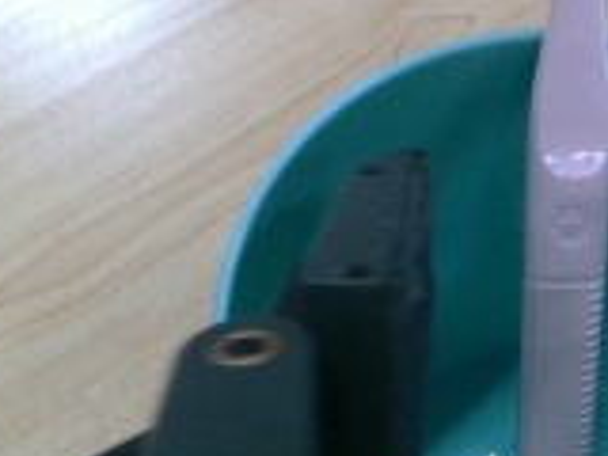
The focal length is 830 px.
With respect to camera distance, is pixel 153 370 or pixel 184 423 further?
pixel 153 370

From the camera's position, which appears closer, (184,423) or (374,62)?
(184,423)

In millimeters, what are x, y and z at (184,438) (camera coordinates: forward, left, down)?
(67, 9, 16)

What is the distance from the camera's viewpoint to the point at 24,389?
21.0 cm

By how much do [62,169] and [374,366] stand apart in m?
0.18

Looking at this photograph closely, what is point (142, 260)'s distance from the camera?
223 mm

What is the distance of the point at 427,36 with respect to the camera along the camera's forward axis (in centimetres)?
25.0

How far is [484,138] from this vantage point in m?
0.12

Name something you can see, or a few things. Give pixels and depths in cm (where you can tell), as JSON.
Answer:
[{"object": "cup", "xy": [461, 134], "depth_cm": 12.5}, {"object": "pink toothbrush", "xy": [560, 290]}]

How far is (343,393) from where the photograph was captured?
0.259 feet

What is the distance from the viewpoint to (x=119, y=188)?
23.6 centimetres

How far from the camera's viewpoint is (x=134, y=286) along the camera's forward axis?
8.65 inches

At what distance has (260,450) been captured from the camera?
0.211 ft

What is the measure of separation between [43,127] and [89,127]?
0.01 m

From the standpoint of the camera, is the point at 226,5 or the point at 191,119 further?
the point at 226,5

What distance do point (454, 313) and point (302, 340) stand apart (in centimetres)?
9.4

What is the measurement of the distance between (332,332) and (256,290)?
0.02 meters

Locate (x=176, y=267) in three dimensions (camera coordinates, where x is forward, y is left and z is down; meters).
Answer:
(0.220, 0.030, 0.010)
